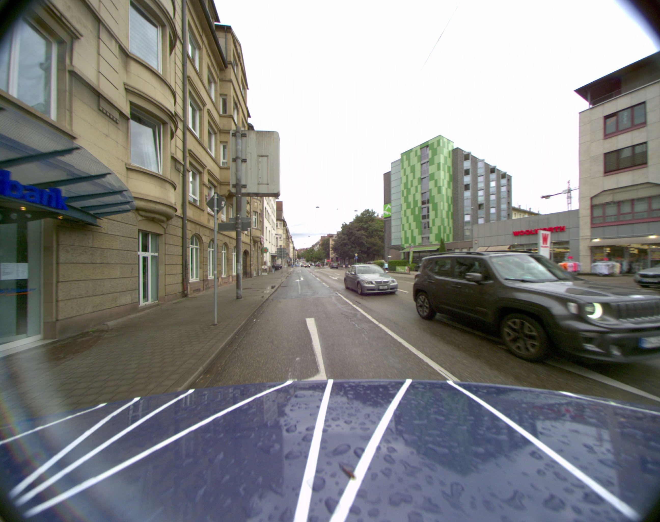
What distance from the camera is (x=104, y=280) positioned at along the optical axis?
19.3 feet

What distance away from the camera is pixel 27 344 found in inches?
182

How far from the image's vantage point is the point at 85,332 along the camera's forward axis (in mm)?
5391

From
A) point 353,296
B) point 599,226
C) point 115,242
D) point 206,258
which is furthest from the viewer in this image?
point 599,226

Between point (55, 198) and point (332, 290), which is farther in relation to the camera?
point (332, 290)

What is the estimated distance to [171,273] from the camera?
8.98 m

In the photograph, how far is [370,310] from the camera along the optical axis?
8280mm

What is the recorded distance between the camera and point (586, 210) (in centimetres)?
1971

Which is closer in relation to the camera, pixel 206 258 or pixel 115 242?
pixel 115 242

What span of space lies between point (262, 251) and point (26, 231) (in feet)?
87.0

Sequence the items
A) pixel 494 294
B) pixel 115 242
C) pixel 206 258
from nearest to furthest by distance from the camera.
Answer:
pixel 494 294 < pixel 115 242 < pixel 206 258

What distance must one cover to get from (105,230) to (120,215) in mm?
806

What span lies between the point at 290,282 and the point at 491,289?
17.9 m

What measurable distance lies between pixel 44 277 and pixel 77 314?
1.02 metres

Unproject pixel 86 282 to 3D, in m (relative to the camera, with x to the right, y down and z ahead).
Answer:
(-5.70, 0.43, 5.39)

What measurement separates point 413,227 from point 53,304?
4400 centimetres

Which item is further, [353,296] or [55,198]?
[353,296]

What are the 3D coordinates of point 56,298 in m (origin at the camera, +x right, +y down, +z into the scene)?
(-5.61, 0.71, 4.73)

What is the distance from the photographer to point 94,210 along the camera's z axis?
480cm

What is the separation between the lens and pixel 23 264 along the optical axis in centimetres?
460

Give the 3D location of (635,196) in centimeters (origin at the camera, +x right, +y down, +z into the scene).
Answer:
(2302, -506, 1754)

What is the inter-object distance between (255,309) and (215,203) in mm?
4067

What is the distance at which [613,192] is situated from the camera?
1849 cm
